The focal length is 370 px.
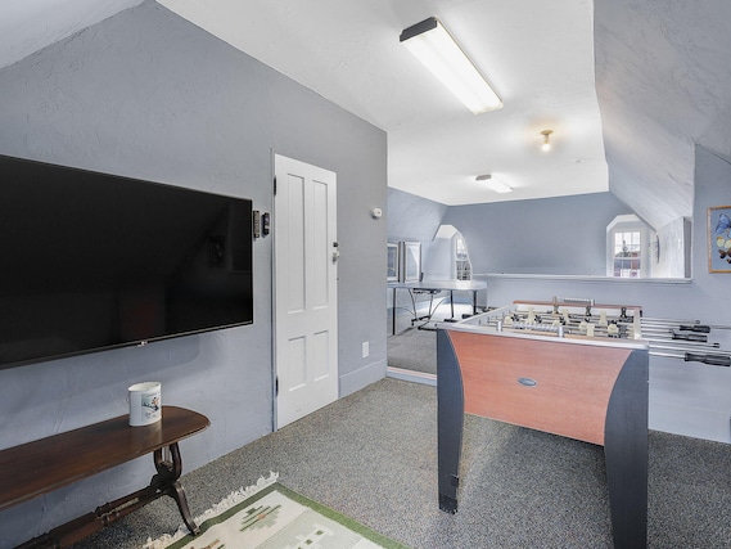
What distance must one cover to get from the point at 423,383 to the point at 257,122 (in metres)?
2.56

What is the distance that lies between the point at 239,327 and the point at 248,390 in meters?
0.43

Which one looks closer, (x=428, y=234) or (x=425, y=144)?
(x=425, y=144)

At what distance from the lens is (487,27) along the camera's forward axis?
6.68ft

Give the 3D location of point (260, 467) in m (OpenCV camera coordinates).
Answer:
(-0.59, 1.08, 2.05)

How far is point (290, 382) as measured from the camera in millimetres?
2605

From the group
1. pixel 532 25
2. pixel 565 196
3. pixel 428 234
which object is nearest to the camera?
pixel 532 25

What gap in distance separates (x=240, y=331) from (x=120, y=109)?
51.2 inches

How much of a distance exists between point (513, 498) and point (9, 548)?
6.95 feet

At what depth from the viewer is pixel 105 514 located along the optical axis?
1.40 m

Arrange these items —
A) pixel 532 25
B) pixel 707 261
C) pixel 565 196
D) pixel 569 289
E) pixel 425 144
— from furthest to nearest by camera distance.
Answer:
pixel 565 196
pixel 425 144
pixel 569 289
pixel 707 261
pixel 532 25

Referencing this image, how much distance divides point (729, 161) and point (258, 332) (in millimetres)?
3098

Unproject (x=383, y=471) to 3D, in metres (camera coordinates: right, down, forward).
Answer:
(0.10, 1.08, 2.02)

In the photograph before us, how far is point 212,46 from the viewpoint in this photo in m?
2.09

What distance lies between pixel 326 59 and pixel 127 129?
1271 mm

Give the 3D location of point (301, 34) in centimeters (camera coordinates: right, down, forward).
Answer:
(-37, -136, 209)

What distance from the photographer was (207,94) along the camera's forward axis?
207 cm

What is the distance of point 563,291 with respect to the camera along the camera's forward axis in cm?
324

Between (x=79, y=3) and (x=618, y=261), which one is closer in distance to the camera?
(x=79, y=3)

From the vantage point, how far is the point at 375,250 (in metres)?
3.49

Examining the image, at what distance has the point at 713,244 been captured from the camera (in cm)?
241

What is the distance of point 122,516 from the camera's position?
4.68ft

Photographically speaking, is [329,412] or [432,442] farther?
[329,412]
